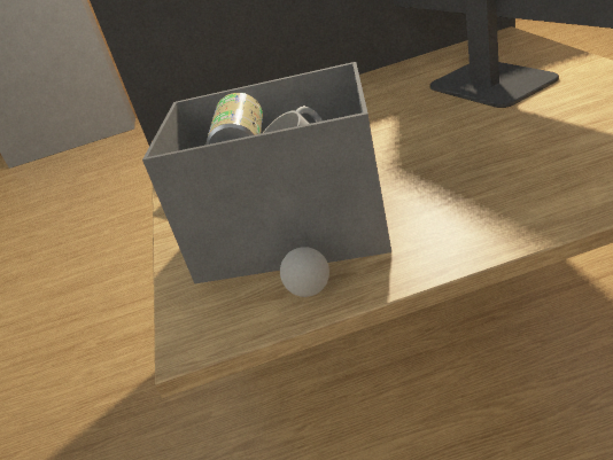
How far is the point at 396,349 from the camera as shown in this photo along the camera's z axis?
1479mm

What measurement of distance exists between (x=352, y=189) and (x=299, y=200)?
0.243ft

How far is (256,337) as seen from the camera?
2.332 ft

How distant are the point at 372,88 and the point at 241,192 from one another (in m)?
0.678

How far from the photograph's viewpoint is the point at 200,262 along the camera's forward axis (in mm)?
804

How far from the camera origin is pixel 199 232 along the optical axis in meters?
0.772

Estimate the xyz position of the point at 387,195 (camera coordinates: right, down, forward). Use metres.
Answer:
(0.134, -0.058, 0.912)

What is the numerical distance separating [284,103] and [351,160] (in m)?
0.217

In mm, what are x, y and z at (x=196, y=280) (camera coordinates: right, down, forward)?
(-167, 77, 825)

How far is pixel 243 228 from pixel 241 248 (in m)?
0.035

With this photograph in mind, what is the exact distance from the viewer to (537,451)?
119.2 centimetres

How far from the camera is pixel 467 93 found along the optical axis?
1.137 meters

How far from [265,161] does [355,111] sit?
0.235 metres

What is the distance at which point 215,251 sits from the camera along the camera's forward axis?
793mm

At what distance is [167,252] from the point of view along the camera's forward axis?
91.4 cm

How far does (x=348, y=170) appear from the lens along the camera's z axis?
71.3 cm

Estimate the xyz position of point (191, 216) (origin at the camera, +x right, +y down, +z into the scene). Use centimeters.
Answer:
(-16.2, -1.9, 75.6)

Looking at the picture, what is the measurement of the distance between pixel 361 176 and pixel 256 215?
0.506ft
